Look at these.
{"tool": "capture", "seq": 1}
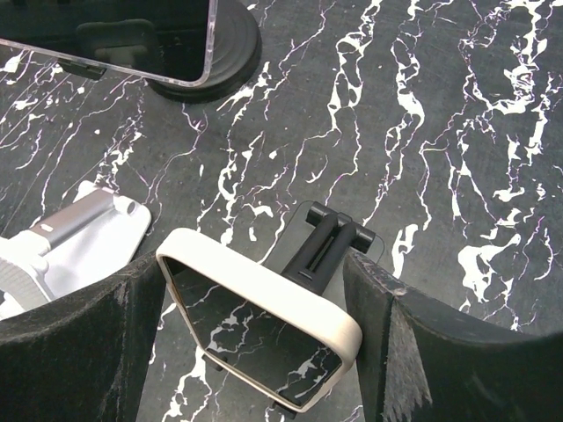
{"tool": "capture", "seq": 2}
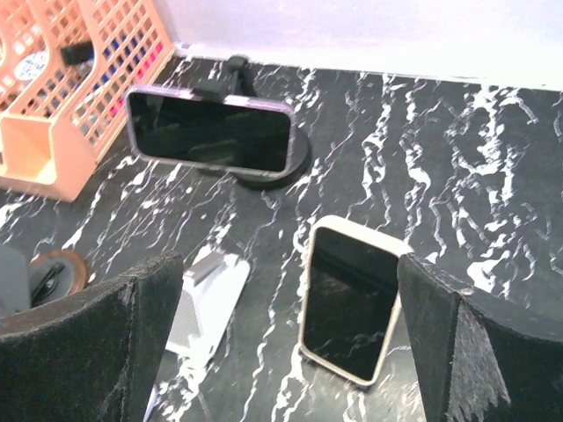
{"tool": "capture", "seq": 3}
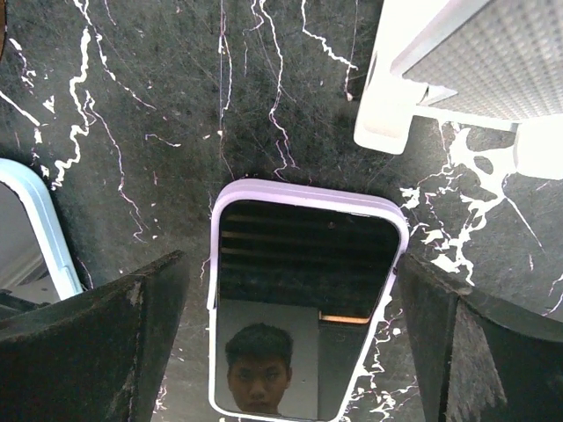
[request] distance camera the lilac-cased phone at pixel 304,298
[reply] Its depth is about 166 millimeters.
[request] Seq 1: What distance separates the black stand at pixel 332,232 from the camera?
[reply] The black stand at pixel 332,232 sits about 262 millimeters away.
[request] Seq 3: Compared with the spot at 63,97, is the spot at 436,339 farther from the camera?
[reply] no
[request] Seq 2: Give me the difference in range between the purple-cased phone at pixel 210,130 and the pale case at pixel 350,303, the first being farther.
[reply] My estimate is 66 millimeters.
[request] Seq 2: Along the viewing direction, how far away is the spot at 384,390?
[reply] Somewhere near 340 millimeters.
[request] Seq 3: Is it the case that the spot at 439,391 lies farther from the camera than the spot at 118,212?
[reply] no
